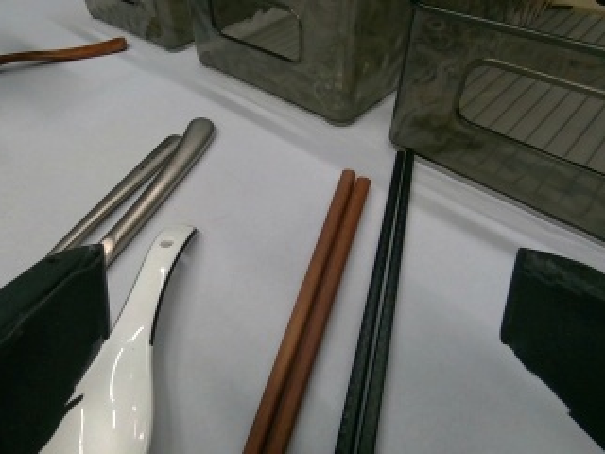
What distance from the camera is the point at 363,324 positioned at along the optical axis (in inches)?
6.50

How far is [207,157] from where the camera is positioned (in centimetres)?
24.1

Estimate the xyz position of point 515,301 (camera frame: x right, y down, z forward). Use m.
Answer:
(0.042, 0.015, 0.085)

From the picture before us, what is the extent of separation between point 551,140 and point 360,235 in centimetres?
12.8

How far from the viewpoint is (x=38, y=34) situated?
1.245ft

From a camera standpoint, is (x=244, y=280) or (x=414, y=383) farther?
(x=244, y=280)

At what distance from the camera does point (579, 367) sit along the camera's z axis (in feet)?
0.241

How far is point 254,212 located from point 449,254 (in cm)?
9.3

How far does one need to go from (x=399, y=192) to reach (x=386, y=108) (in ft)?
0.256

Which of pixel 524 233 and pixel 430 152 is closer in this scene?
pixel 524 233

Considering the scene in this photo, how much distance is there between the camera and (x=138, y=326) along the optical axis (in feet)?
0.504

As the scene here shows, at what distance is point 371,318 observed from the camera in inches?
6.57

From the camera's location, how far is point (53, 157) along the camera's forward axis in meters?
0.247

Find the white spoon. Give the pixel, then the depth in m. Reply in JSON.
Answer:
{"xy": [118, 377], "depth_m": 0.142}

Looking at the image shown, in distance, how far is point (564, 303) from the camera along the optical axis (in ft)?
0.244

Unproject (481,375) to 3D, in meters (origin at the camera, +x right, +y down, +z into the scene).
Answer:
(0.063, 0.053, 0.152)

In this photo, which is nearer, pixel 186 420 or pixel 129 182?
pixel 186 420

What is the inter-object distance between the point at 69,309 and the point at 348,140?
0.199 metres
